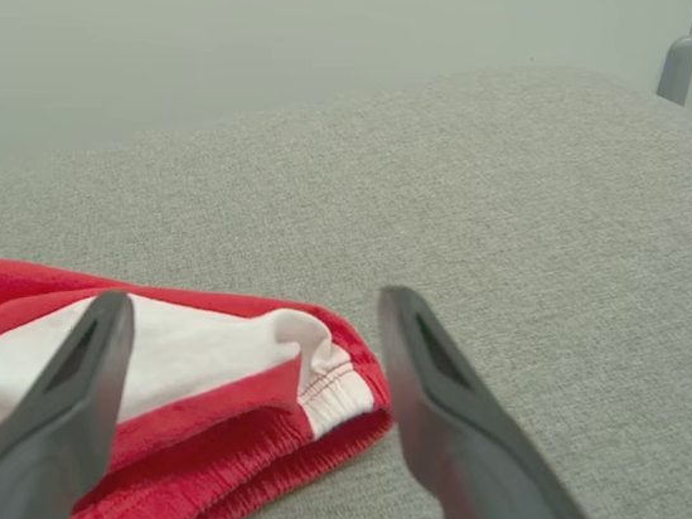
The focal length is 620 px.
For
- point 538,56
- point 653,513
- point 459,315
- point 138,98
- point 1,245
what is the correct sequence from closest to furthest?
point 653,513, point 459,315, point 1,245, point 138,98, point 538,56

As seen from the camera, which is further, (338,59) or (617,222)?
(338,59)

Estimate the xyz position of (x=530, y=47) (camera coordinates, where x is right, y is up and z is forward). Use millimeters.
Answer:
(220, 258, 808)

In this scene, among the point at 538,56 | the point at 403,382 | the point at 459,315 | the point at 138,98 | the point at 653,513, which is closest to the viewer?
the point at 403,382

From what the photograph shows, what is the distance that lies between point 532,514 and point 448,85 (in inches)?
16.93

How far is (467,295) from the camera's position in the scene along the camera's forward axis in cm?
26.1

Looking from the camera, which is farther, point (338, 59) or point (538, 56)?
point (538, 56)

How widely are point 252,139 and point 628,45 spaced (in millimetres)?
649

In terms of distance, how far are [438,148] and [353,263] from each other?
0.124 m

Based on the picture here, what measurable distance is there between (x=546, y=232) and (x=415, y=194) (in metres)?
0.063

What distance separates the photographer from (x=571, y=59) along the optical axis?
836 millimetres

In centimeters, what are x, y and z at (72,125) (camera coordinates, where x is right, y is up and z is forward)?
(-31.1, 15.4, 67.3)

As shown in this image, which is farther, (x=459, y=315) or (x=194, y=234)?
(x=194, y=234)

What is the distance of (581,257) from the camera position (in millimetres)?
282

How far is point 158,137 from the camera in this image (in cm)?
40.1

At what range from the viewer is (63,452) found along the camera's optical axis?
0.074 metres

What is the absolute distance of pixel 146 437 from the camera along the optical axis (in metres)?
0.146

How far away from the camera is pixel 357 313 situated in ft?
0.818

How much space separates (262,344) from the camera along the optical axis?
0.538 ft

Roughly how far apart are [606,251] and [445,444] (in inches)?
8.99

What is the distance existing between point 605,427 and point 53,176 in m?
0.311

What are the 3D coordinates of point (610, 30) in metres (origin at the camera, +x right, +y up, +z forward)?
(0.322, 0.282, 0.832)

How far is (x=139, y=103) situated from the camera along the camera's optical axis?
686mm
